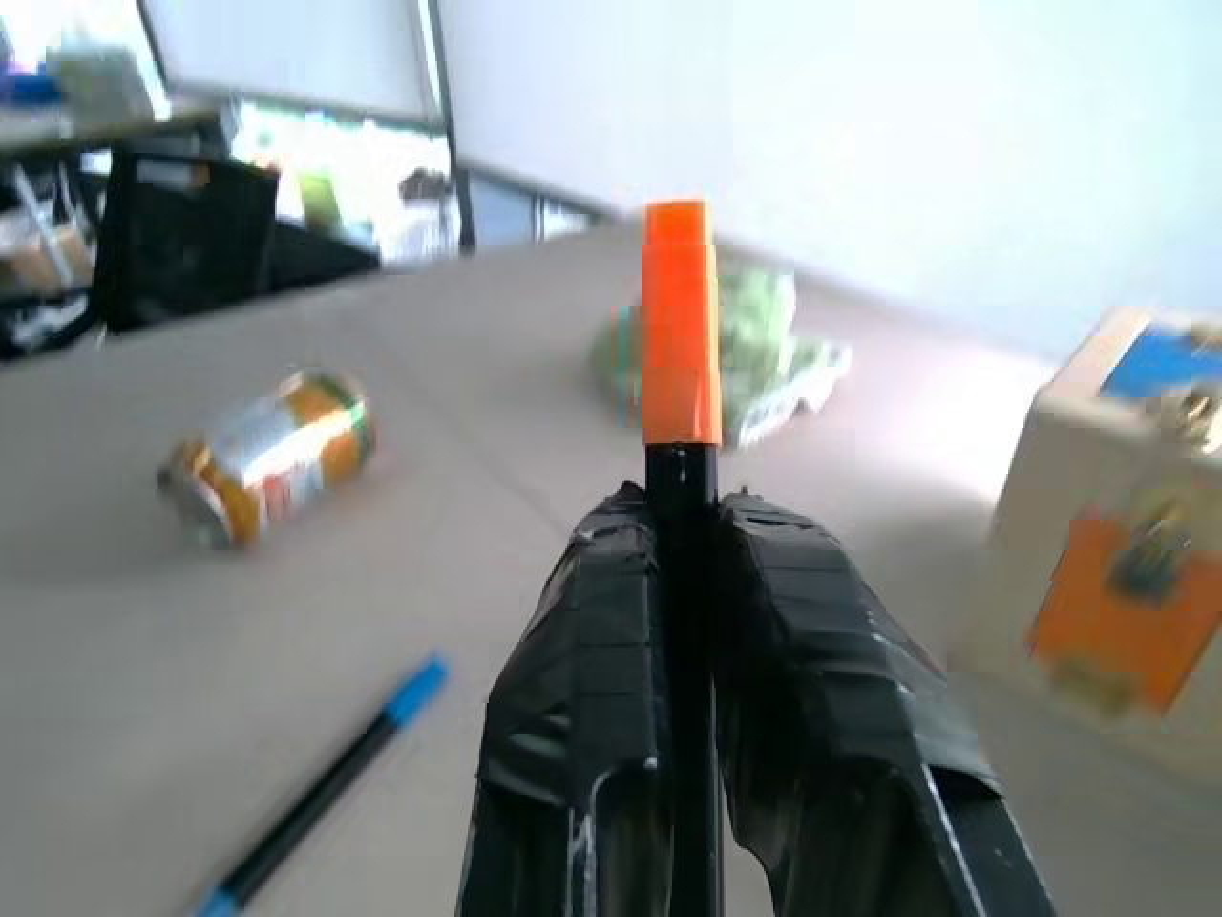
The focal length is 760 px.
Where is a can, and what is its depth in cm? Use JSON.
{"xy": [243, 476], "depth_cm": 39.4}
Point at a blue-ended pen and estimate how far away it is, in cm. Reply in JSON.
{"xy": [249, 877], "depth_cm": 25.8}
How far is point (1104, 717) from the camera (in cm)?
29.1
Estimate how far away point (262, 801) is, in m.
0.291
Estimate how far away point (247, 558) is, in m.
0.412
